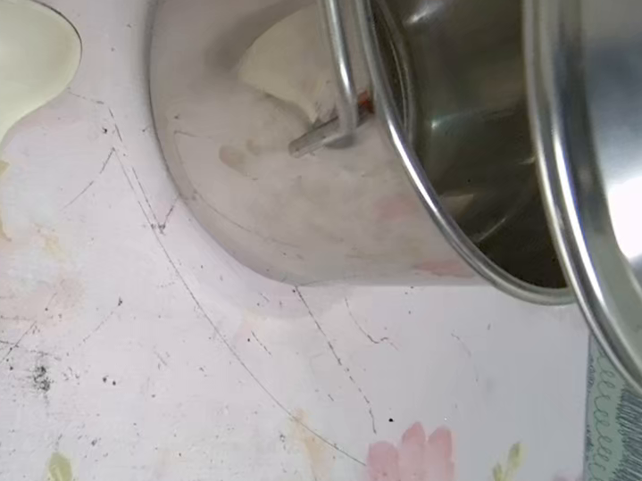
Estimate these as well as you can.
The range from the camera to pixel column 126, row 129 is 13.7 inches.
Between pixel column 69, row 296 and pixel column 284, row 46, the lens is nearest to pixel column 284, row 46.
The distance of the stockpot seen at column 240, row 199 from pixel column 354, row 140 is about 3.6 inches.
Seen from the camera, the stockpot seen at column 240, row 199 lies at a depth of 12.9 inches.
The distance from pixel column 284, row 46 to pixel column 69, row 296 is 6.7 inches.
